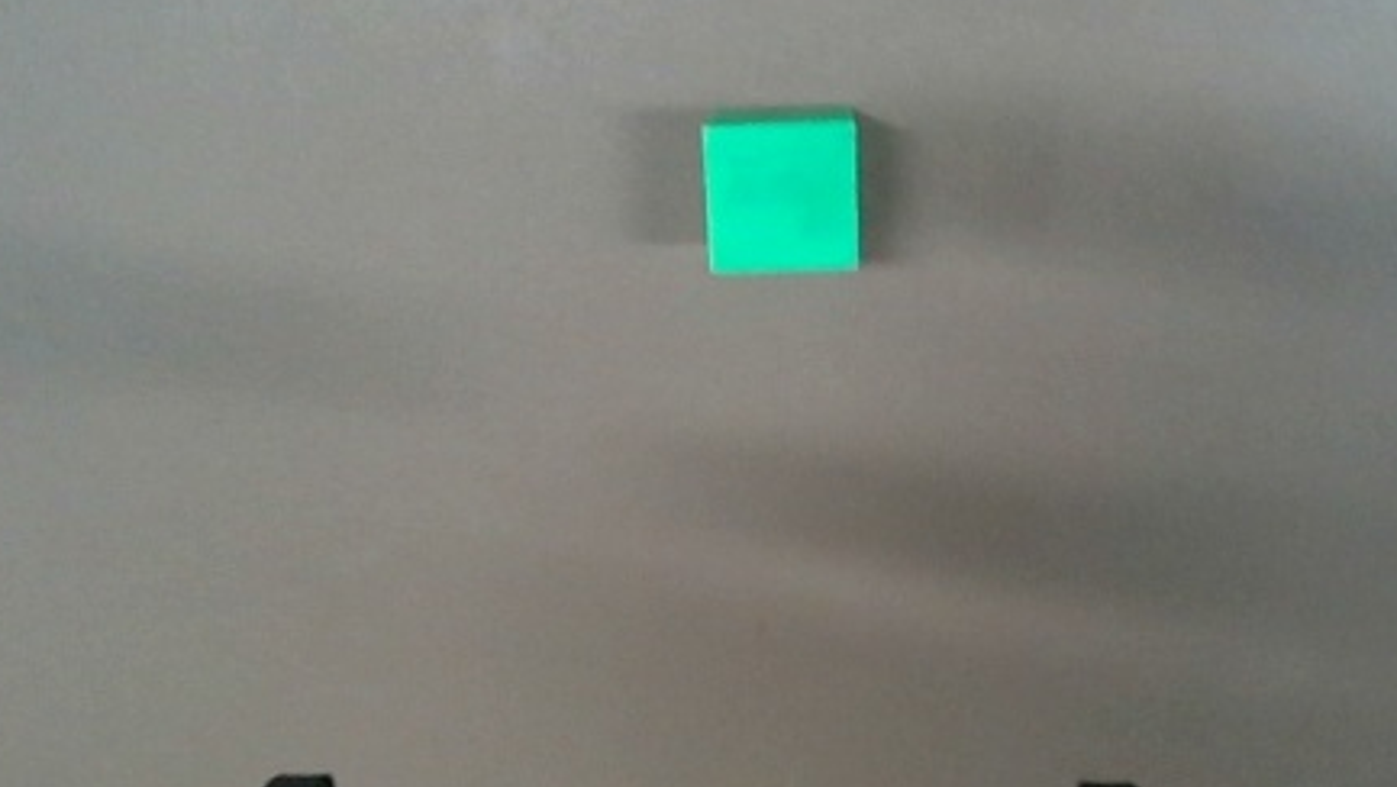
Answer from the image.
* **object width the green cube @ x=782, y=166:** 1.4 inches
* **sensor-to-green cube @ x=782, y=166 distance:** 11.1 inches
